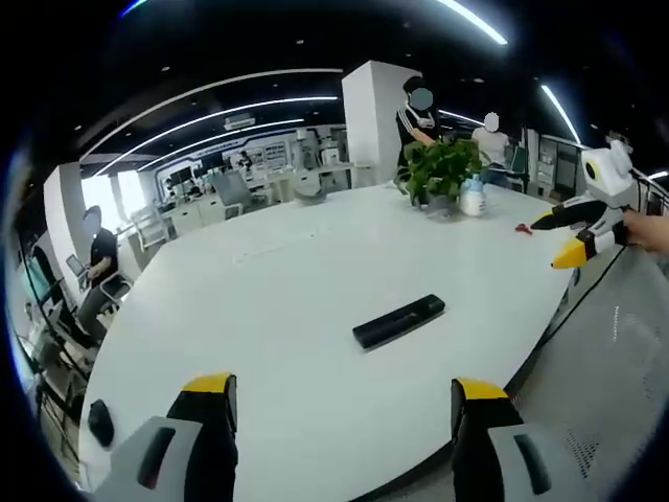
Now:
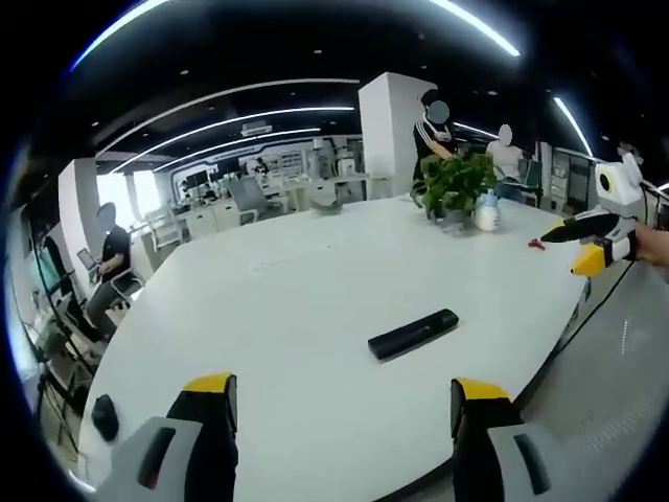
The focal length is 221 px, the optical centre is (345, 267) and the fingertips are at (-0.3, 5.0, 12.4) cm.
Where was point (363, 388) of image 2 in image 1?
[350, 378]
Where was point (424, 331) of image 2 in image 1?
[410, 317]
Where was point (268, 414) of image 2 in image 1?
[259, 409]
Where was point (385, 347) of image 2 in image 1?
[370, 335]
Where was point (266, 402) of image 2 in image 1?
[256, 396]
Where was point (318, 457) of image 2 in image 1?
[309, 451]
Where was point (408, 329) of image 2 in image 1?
[393, 316]
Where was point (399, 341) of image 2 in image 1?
[385, 329]
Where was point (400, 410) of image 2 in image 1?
[389, 400]
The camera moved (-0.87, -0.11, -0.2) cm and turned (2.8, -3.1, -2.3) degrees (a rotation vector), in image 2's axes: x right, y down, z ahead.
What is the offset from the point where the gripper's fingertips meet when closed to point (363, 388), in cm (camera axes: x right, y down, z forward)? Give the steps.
Match in image 1: (350, 378)
Lens distortion: too large to triangulate
Depth by eye ≈ 24.5 cm
Right of the camera ≈ 2.2 cm
Down from the camera ≈ 15.0 cm
Offset = (right, down, depth) − fingertips = (2.2, 15.0, 24.5) − (-0.3, 5.0, 12.4) = (2.5, 10.0, 12.1) cm
Between the fingers? no
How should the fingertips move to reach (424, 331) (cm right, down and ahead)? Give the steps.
Match in image 1: (410, 317)
Lens distortion: small
Without the rotation = (410, 317) rotated by (-2.8, 3.1, 2.3) degrees = (422, 332)
Parallax in x = 422 − 424 = -2 px, too small to triangulate
Depth by eye ≈ 30.7 cm
Right of the camera ≈ 11.8 cm
Down from the camera ≈ 9.4 cm
Offset = (right, down, depth) − fingertips = (11.8, 9.4, 30.7) − (-0.3, 5.0, 12.4) = (12.1, 4.4, 18.3) cm
Between the fingers? no
